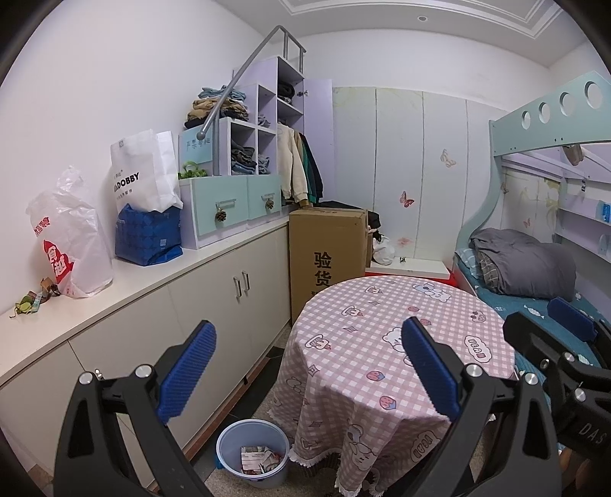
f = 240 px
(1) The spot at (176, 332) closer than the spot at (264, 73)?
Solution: yes
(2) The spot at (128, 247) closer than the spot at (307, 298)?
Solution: yes
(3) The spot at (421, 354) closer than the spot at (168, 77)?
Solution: yes
